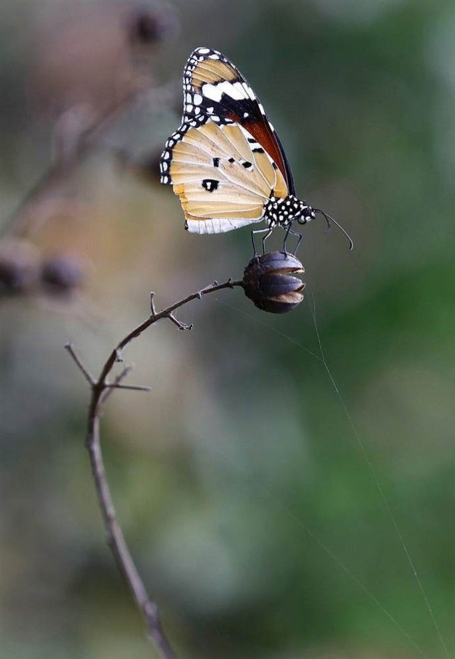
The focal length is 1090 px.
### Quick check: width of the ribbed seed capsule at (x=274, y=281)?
About 1.3 centimetres

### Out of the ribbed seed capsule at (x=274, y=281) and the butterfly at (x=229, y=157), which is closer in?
The ribbed seed capsule

